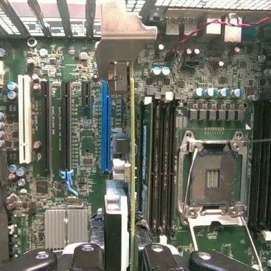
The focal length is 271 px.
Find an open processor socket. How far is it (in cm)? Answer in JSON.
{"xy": [214, 178], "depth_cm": 29.2}
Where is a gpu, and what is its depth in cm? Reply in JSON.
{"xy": [116, 219], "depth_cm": 12.7}
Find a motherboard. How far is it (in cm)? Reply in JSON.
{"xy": [71, 149], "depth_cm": 28.1}
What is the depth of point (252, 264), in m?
0.304
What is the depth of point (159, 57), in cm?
27.8
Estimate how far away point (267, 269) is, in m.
0.306
